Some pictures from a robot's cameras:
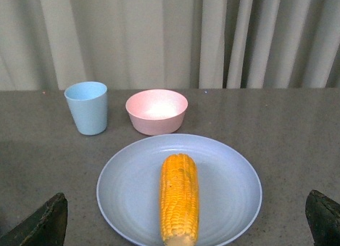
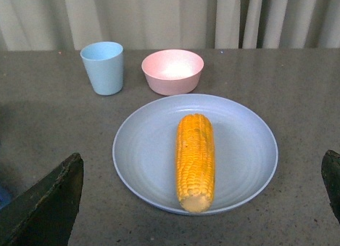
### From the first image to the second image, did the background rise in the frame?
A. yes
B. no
A

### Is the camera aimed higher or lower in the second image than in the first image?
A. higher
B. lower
B

